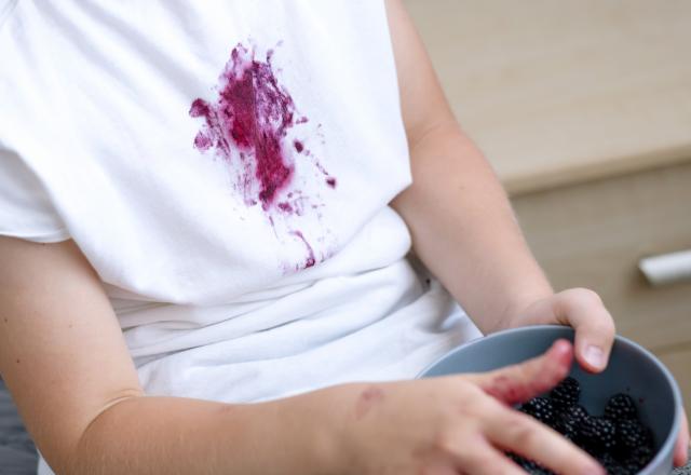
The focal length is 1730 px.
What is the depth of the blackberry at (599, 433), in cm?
90.4
